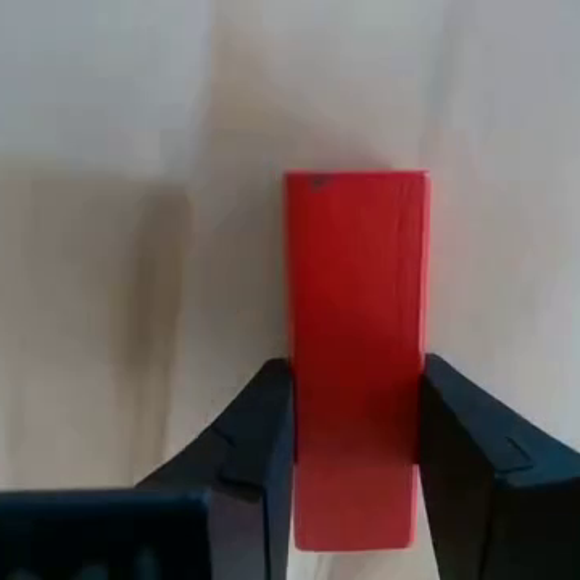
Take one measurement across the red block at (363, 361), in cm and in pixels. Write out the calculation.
Actual size ≈ 2.3 cm
Endpoints: (294, 361), (422, 361)
Apparent size = 422 - 294 = 128 px
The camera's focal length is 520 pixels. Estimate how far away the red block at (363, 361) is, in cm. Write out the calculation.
Distance = focal length * actual size / apparent size = 520 * 2.3 / 128 = 9.3 cm
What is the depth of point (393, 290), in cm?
9.1
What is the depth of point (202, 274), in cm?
10.4
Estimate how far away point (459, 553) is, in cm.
7.2
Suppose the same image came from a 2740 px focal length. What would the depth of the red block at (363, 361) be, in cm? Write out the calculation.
Distance = focal length * actual size / apparent size = 2740 * 2.3 / 128 = 49.2 cm
